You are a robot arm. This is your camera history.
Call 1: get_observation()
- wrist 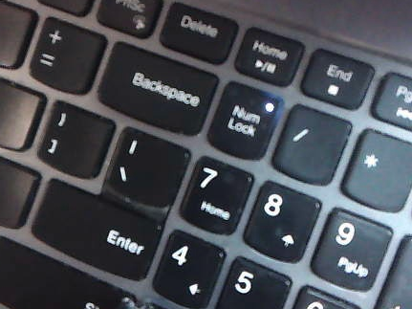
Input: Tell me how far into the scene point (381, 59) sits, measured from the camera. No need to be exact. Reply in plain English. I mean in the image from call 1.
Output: From the lens, point (381, 59) is about 98 mm away.
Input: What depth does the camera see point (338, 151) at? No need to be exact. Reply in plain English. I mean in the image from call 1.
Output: The estimated depth of point (338, 151) from the camera is 99 mm.
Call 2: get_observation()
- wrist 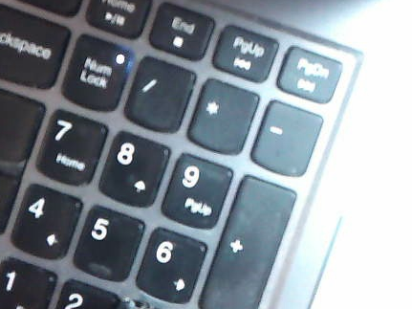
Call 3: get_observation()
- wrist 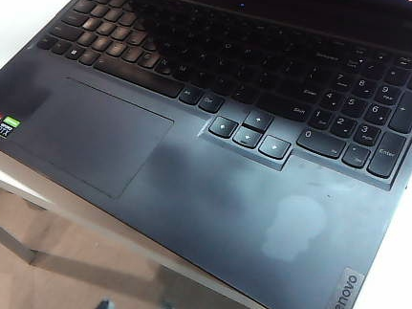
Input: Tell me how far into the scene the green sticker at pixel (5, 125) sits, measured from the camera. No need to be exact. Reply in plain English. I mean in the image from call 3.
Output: The z-distance from the camera to the green sticker at pixel (5, 125) is 363 mm.
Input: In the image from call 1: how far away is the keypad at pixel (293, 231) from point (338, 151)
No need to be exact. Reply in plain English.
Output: The straight-line distance between point (338, 151) and the keypad at pixel (293, 231) is 21 mm.
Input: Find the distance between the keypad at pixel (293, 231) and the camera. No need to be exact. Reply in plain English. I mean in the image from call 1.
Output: The keypad at pixel (293, 231) sits 101 mm from the camera.
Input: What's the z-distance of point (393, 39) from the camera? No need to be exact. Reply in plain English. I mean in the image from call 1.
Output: From where the picture was taken, point (393, 39) is about 97 mm away.
